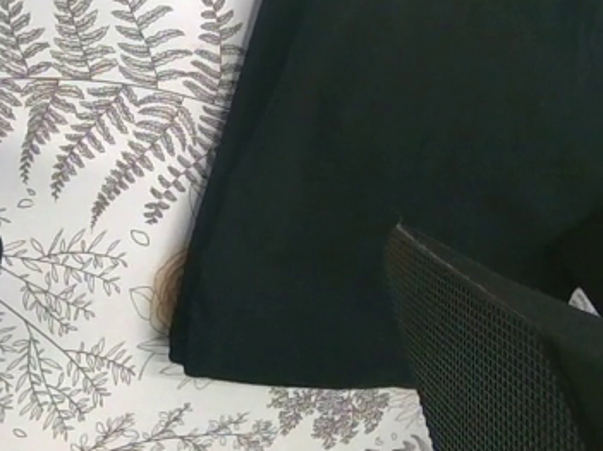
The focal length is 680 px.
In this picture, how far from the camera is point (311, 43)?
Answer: 10.1 in
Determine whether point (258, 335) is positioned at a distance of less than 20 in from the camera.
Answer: Yes
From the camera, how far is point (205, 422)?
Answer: 11.6 in
